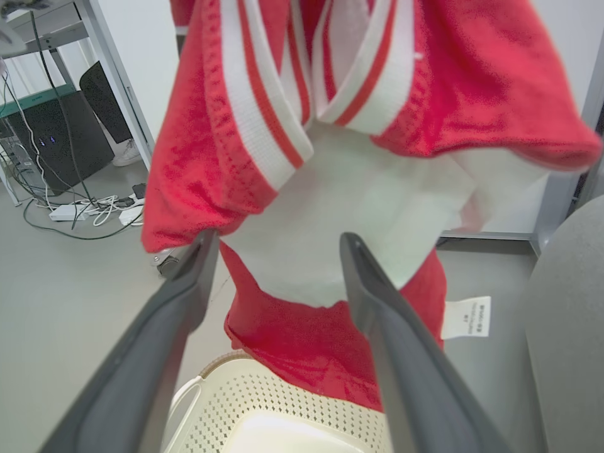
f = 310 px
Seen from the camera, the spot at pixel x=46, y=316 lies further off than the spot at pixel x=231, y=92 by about 76 centimeters.
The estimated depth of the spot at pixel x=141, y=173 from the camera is 166 centimeters.
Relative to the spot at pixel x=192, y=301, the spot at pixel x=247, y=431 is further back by 44 centimeters.
